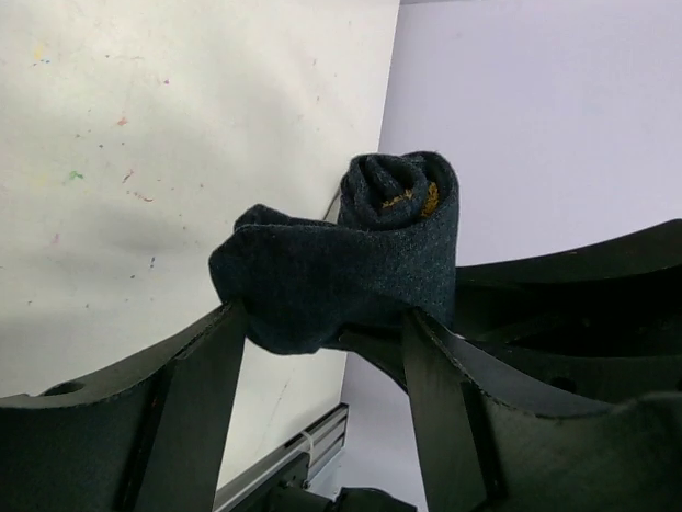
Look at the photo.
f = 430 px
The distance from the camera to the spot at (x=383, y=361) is 0.169 meters.
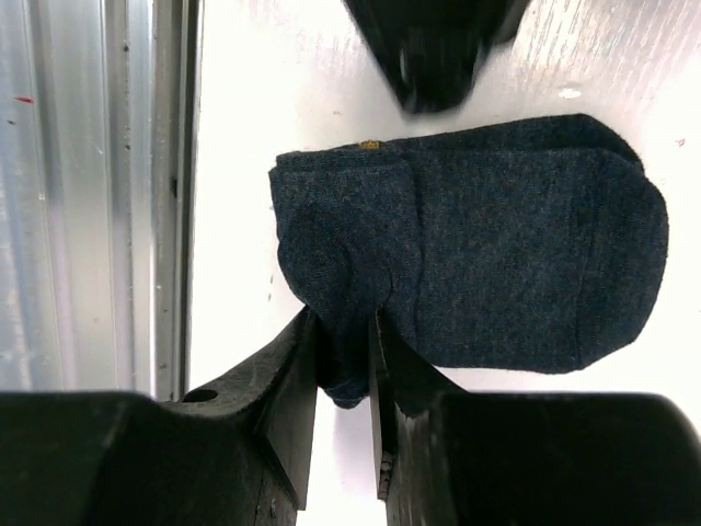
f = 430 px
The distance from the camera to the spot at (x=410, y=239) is 0.135 meters.
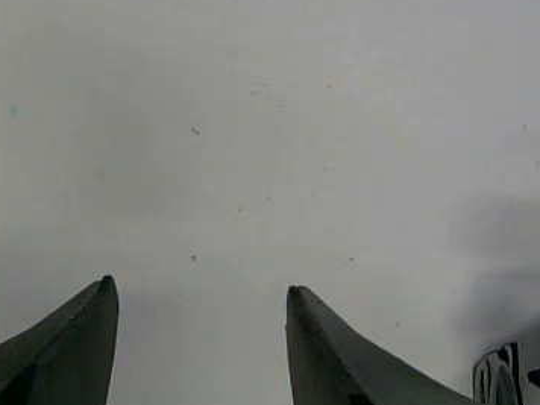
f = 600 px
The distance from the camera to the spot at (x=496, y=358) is 0.492 meters.
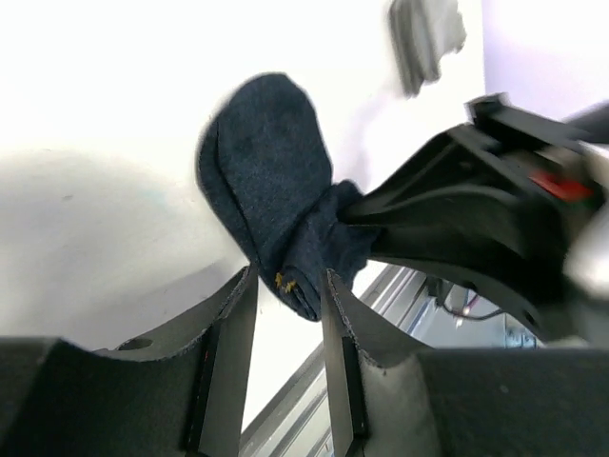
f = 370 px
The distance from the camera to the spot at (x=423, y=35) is 0.327 meters.
